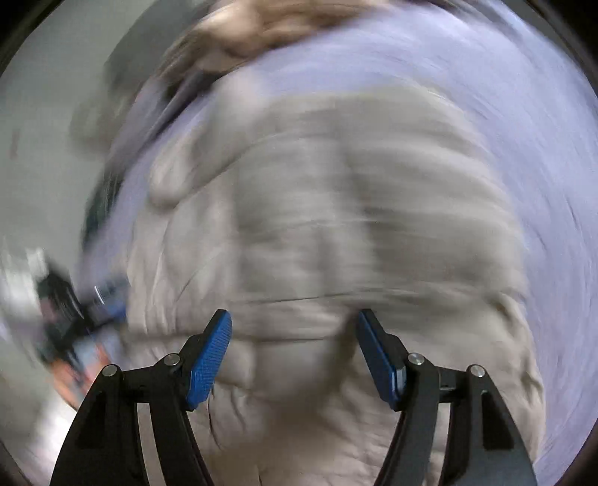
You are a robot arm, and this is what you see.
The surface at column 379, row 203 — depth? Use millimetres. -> 126 mm
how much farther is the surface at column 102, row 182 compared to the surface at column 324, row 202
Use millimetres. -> 439 mm
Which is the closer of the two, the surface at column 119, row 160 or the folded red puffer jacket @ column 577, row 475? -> I can't answer that: there isn't a folded red puffer jacket in the photo.
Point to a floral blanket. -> I don't see the floral blanket anywhere in the frame.
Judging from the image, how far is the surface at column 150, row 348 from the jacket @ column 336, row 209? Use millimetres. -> 251 mm
